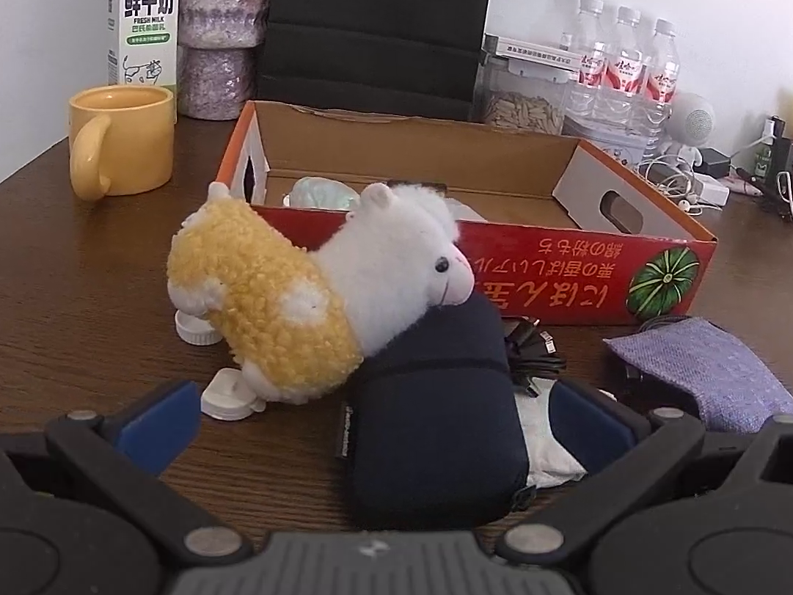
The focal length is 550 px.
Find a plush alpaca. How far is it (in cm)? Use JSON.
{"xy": [320, 291], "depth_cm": 22.8}
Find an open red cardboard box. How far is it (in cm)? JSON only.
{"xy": [563, 270], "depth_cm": 31.7}
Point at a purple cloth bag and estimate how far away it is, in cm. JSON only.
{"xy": [708, 369], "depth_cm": 25.7}
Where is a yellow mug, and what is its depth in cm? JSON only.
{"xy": [126, 148], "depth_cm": 41.1}
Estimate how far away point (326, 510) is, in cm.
20.1
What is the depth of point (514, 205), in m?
0.525
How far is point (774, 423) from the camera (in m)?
0.078
